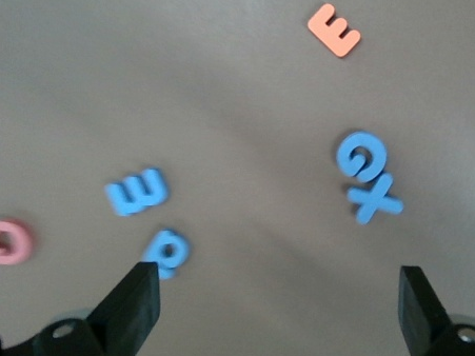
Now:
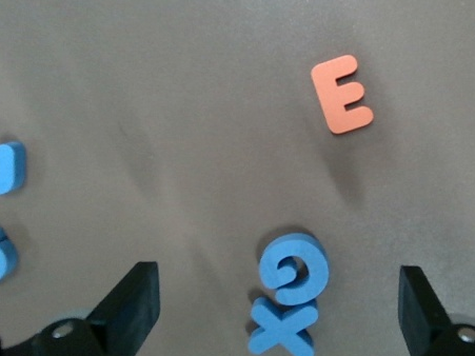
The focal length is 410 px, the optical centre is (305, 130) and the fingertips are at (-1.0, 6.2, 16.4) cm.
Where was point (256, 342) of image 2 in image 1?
[363, 215]
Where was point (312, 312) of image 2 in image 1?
[387, 177]
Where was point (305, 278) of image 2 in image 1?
[371, 157]
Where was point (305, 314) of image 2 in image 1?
[383, 181]
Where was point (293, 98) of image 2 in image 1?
[305, 49]
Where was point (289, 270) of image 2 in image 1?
[358, 157]
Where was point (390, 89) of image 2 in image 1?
[361, 12]
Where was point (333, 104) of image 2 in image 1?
[331, 39]
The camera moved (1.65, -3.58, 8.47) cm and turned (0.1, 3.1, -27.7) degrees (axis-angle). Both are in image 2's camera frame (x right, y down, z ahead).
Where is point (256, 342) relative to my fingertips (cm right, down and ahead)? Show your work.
Same point in image 1: (363, 215)
Lens distortion: small
Without the rotation = (363, 215) rotated by (-0.1, -3.1, 27.7) degrees = (295, 227)
Parallax in y = 227 − 342 = -115 px
Pixels from centre = 227 − 130 = 97 px
Depth = (focal length × move down − pixels from centre × move ahead) ÷ parallax = (410 × (-3.58) − 97 × 8.47) ÷ (-115) = (-1467.8 − 821.59) ÷ (-115) = -2289.39 ÷ (-115) = 19.9 cm
Right of the camera = (x − centre x) × depth ÷ focal length = (256 − 305) × 19.9 ÷ 410 = -2.4 cm
Down from the camera = (y − centre y) × depth ÷ focal length = (342 − 130) × 19.9 ÷ 410 = 10.3 cm
From the fingertips = (right, down, depth) − fingertips = (-2.4, 10.3, 19.9) − (-1.0, 6.2, 16.4) = (-1.4, 4.1, 3.5) cm
Would the fingertips close on that exact spot? no
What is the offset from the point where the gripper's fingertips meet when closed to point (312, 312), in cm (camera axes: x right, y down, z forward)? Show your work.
Same point in image 1: (387, 177)
Lens distortion: small
Without the rotation = (387, 177) rotated by (-0.1, -3.1, 27.7) degrees = (334, 205)
Parallax in y = 205 − 312 = -107 px
Pixels from centre = 205 − 130 = 75 px
Depth = (focal length × move down − pixels from centre × move ahead) ÷ parallax = (410 × (-3.58) − 75 × 8.47) ÷ (-107) = (-1467.8 − 635.25) ÷ (-107) = -2103.05 ÷ (-107) = 19.7 cm
Right of the camera = (x − centre x) × depth ÷ focal length = (312 − 305) × 19.7 ÷ 410 = 0.3 cm
Down from the camera = (y − centre y) × depth ÷ focal length = (312 − 130) × 19.7 ÷ 410 = 8.7 cm
From the fingertips = (right, down, depth) − fingertips = (0.3, 8.7, 19.7) − (-1.0, 6.2, 16.4) = (1.3, 2.5, 3.3) cm
Would the fingertips close on that exact spot? no
